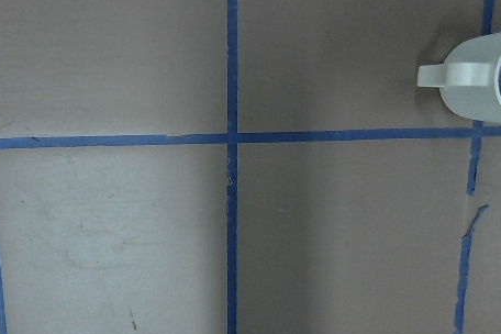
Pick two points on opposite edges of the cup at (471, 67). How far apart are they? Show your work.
True span ≈ 7.3 cm
Edge pixels: (471, 39), (471, 120)
Apparent span = 120 − 39 = 81 px
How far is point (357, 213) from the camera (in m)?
0.52
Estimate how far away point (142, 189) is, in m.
0.51
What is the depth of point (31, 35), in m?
0.48
